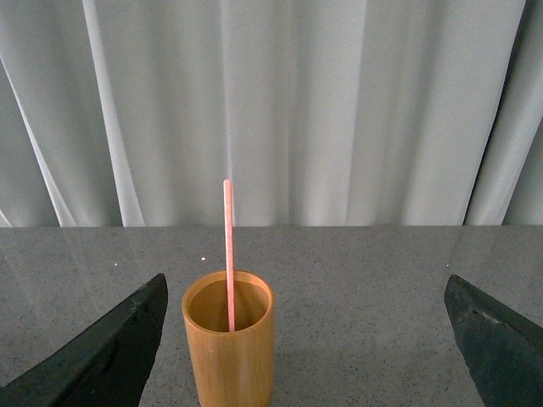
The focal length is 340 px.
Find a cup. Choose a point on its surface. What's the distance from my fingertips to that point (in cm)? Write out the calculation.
Where the fingertips would meet: pixel (298, 283), depth ≈ 10.0 cm
Cup: pixel (232, 362), depth ≈ 28.1 cm
Ahead = object depth − fingertip depth = 28.1 − 10.0 = 18.1 cm
Right of the fingertips ≈ -4.1 cm
Down from the fingertips ≈ 10.7 cm
Distance = √(ahead² + right² + down²) = √(18.1² + (-4.1)² + 10.7²) = 21.4 cm
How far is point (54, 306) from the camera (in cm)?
46.6
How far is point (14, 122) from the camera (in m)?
0.559
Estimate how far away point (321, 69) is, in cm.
50.5
